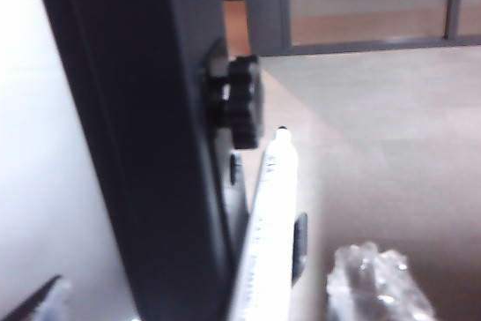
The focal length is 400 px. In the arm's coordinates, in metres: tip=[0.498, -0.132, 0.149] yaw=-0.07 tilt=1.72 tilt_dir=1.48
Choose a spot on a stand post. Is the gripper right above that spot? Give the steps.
Stand post: pixel (152, 133)
Going straight down, the gripper lands at: (198, 279)
Error right in the picture ≈ -0.005 m
Error up in the picture ≈ 0.007 m
Picture right, in the arm's axes = (cos(yaw), sin(yaw)) = (cos(-0.07), sin(-0.07)) = (0.998, -0.070)
Picture up, in the arm's axes = (-sin(yaw), cos(yaw)) = (0.070, 0.998)
Move = error right · picture right + error up · picture up = -0.005 · (0.998, -0.070) + 0.007 · (0.070, 0.998) = (-0.005, 0.007) m
New position = tip + move = (0.498, -0.132) + (-0.005, 0.007) = (0.493, -0.125) m
Length of the move = √((-0.005)² + 0.007²) = 0.009 m
Lined up (within 0.02 m)? 0.009 < 0.02, so yes
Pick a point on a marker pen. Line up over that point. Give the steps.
Marker pen: pixel (268, 230)
Going straight down, the gripper lands at: (198, 279)
Error right in the picture ≈ 0.017 m
Error up in the picture ≈ 0.022 m
Picture right, in the arm's axes = (cos(yaw), sin(yaw)) = (cos(-0.07), sin(-0.07)) = (0.998, -0.070)
Picture up, in the arm's axes = (-sin(yaw), cos(yaw)) = (0.070, 0.998)
Move = error right · picture right + error up · picture up = 0.017 · (0.998, -0.070) + 0.022 · (0.070, 0.998) = (0.019, 0.021) m
New position = tip + move = (0.498, -0.132) + (0.019, 0.021) = (0.517, -0.111) m
Length of the move = √(0.019² + 0.021²) = 0.028 m
Lined up before moving (within 0.02 m)? 0.028 ≥ 0.02, so no
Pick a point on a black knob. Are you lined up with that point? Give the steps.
Black knob: pixel (236, 100)
Going straight down, the gripper lands at: (198, 279)
Error right in the picture ≈ 0.013 m
Error up in the picture ≈ 0.012 m
Picture right, in the arm's axes = (cos(yaw), sin(yaw)) = (cos(-0.07), sin(-0.07)) = (0.998, -0.070)
Picture up, in the arm's axes = (-sin(yaw), cos(yaw)) = (0.070, 0.998)
Move = error right · picture right + error up · picture up = 0.013 · (0.998, -0.070) + 0.012 · (0.070, 0.998) = (0.014, 0.011) m
New position = tip + move = (0.498, -0.132) + (0.014, 0.011) = (0.512, -0.121) m
Length of the move = √(0.014² + 0.011²) = 0.018 m
Lined up (within 0.02 m)? 0.018 < 0.02, so yes
